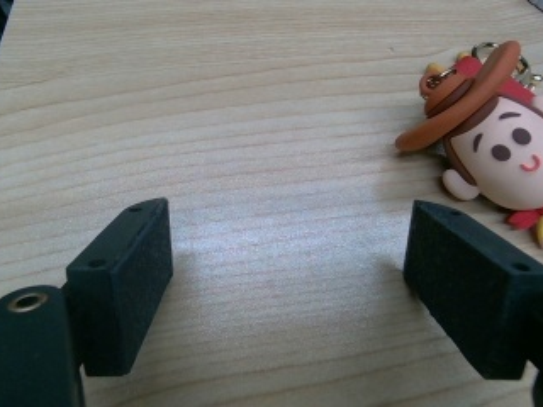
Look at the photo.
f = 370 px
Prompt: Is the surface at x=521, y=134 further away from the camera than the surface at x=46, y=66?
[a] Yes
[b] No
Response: b

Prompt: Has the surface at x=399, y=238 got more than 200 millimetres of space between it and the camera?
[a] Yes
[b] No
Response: b

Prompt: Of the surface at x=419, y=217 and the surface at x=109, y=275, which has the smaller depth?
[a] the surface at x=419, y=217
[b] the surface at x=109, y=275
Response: b

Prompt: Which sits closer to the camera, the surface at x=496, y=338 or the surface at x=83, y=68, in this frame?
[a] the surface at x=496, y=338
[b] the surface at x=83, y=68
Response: a

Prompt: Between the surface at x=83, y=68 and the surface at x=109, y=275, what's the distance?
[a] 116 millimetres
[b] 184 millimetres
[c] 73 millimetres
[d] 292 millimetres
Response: a

